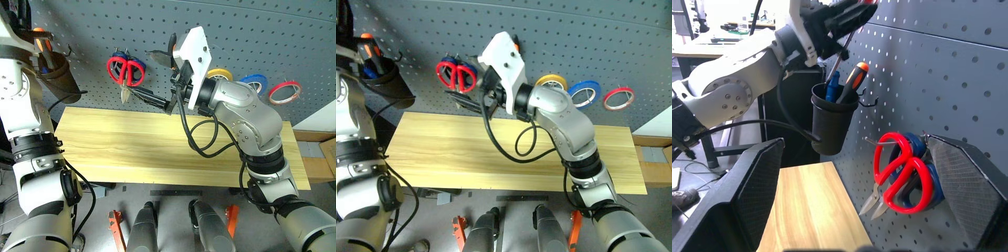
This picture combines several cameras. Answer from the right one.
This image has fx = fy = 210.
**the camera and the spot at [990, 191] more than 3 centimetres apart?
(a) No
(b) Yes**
b

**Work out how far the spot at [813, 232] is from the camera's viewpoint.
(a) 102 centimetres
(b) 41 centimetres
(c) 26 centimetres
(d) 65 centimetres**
b

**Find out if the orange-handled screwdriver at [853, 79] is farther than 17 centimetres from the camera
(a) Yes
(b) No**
a

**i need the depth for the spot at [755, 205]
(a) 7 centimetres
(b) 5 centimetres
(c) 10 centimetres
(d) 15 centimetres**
a

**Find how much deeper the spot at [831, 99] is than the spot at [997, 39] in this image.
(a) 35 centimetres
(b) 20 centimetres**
b

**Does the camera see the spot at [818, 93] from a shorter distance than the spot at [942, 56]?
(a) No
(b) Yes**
a

